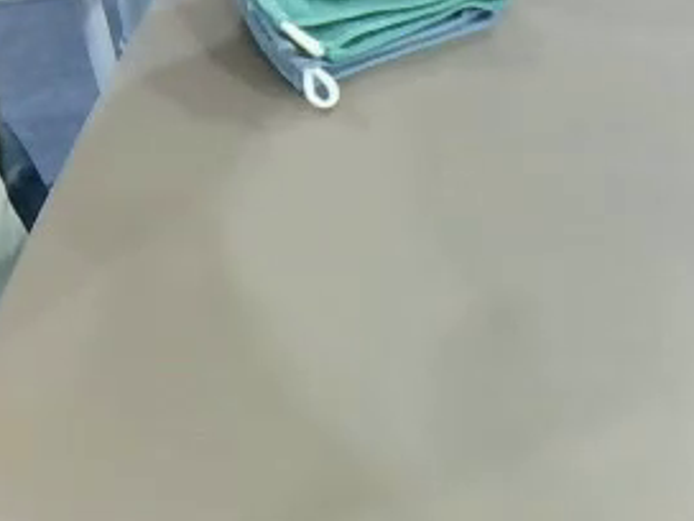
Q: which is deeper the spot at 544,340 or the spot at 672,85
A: The spot at 672,85
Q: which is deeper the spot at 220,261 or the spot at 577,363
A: The spot at 220,261
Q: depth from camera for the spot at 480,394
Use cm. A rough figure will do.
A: 42 centimetres
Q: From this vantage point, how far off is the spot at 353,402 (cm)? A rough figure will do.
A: 43 centimetres
